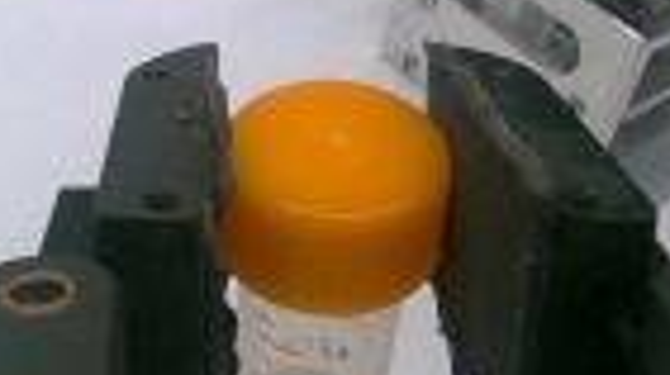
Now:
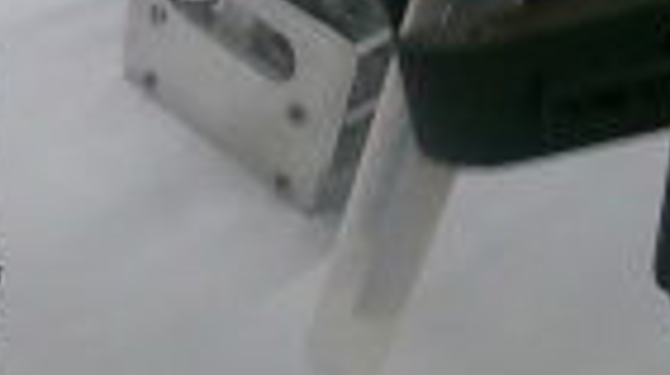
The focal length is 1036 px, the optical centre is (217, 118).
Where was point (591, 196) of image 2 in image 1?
out of view
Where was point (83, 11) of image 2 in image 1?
out of view
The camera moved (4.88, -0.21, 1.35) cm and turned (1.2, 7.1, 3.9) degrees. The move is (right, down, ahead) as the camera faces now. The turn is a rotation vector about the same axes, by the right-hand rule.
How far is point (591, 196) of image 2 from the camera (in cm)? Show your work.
Same point in image 1: out of view, so can't triangulate
Depth ≈ 38.7 cm
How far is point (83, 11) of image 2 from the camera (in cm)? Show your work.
Same point in image 1: out of view, so can't triangulate
Depth ≈ 44.4 cm
